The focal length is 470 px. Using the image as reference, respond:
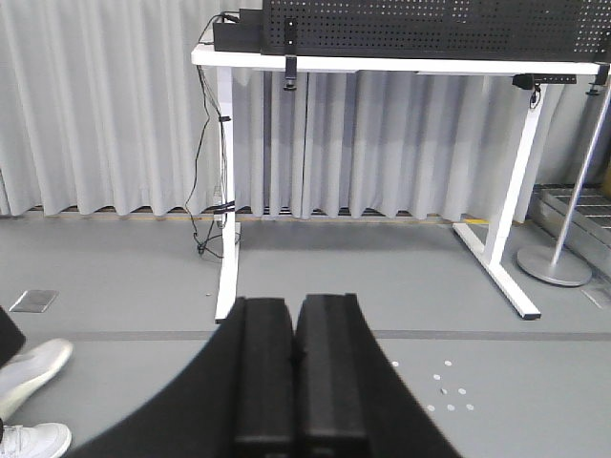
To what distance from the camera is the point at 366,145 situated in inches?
81.63

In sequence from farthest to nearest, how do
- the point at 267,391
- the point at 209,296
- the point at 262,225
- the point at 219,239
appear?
the point at 262,225, the point at 219,239, the point at 209,296, the point at 267,391

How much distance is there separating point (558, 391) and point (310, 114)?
4.273 feet

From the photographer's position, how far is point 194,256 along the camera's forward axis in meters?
1.872

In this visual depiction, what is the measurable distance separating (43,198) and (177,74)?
2.664 ft

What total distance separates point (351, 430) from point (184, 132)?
203.8 cm

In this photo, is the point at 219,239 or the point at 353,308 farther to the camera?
the point at 219,239

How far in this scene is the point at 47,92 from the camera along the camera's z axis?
1.955m

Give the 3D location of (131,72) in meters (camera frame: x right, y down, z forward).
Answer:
(-0.664, -0.557, 1.931)

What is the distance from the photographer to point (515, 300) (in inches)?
66.28

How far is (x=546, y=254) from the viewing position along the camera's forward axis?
6.467ft

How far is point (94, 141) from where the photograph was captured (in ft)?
6.787

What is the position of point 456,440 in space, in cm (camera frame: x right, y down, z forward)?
(39.6, 56.7, 116.3)

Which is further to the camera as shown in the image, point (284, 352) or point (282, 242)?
point (282, 242)

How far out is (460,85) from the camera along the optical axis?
6.569ft

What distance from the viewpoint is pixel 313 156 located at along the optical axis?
208.4cm

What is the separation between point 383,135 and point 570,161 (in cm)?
101.6

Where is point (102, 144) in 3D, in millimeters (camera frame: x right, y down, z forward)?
(-831, -279, 2055)

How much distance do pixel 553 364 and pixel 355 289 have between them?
64.4cm

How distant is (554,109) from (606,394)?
1.300 meters

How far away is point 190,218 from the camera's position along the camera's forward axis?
2149 millimetres

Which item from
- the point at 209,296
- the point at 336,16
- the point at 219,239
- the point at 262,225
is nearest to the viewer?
the point at 336,16

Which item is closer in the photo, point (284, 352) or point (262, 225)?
point (284, 352)
